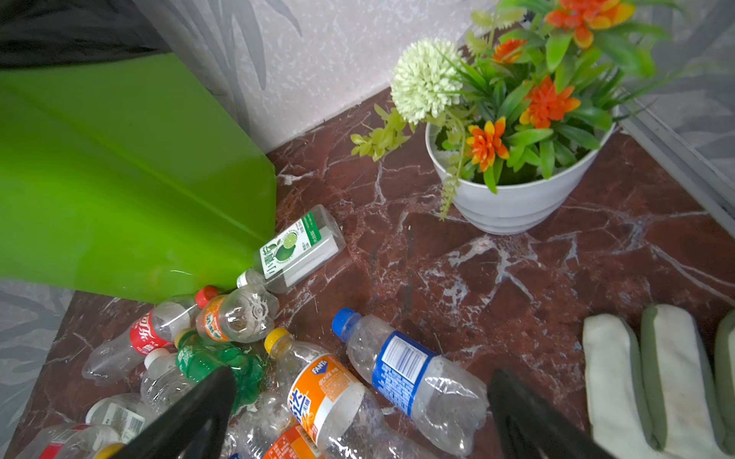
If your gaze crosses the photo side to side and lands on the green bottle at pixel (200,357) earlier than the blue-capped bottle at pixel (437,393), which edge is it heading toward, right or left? right
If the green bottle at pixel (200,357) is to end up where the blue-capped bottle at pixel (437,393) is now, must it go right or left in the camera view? right
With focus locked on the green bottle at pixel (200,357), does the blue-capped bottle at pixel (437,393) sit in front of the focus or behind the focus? in front of the focus
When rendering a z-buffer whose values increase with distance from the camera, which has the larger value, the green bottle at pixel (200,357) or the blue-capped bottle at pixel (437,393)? the green bottle
